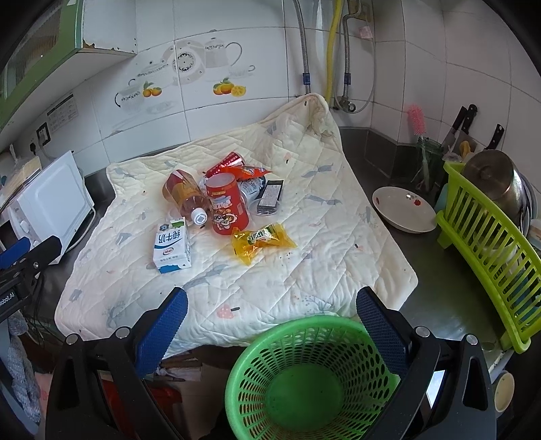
Which is further into the scene, the white milk carton at (171, 247) or the orange wrapper at (251, 172)?
Answer:
orange wrapper
Given 0.44 m, is the spot at (402, 274) nearer the camera than that? Return a boolean.
Answer:
True
which is deeper the cream quilted cloth at (304, 263) or the black packet at (270, 197)
Answer:
black packet
What distance separates the white cap at (199, 216) from the camera? Give it in m. Just the number.
Answer:
0.389
Work out how far the red snack tub at (227, 205) is from the camera's viewpoint. Give it in m. Just the number.
Answer:
0.368
Need depth of the white bowl at (404, 209) from the camera. Give it in m. Just the number.
Answer:
0.461
